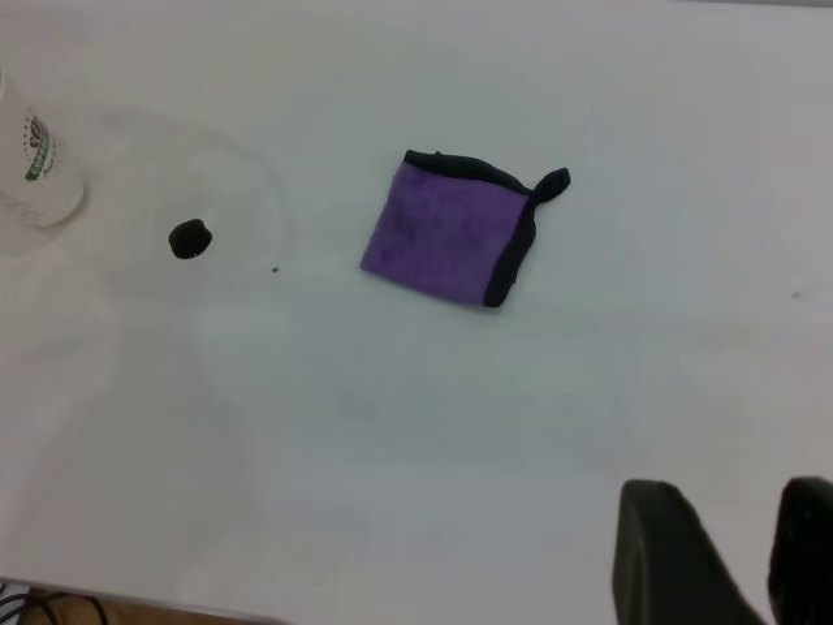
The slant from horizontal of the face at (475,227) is 1°.
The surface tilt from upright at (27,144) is 1°.
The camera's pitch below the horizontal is 58°.
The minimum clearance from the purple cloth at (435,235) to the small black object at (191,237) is 5 inches.
